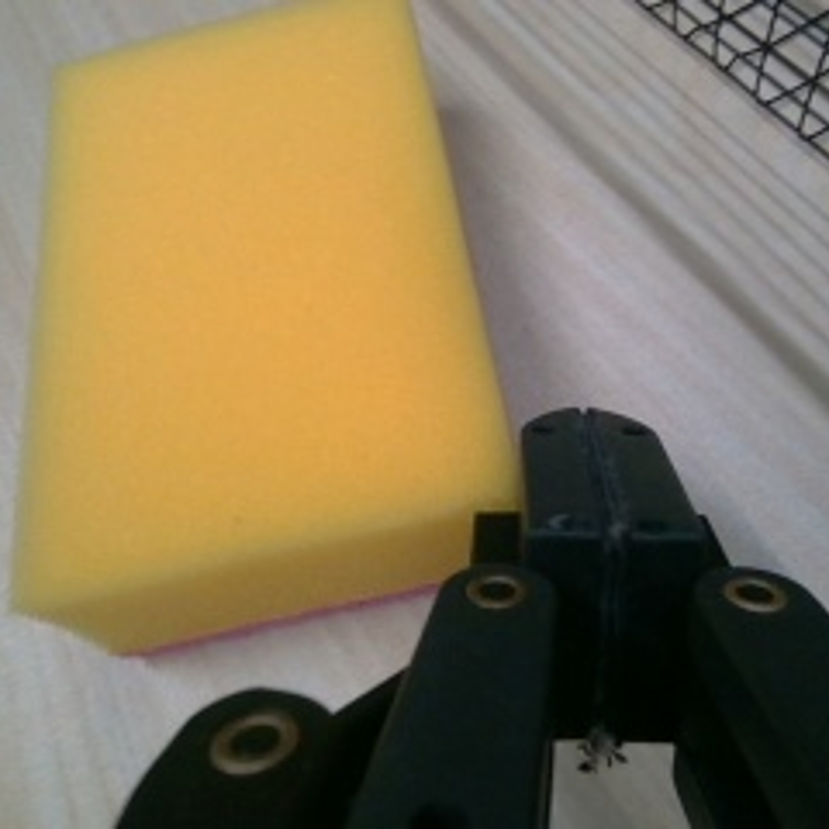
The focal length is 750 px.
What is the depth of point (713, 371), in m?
0.134
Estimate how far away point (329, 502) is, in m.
0.099
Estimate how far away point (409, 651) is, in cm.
11.4
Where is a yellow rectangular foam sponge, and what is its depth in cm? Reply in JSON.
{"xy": [267, 461], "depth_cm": 10.3}
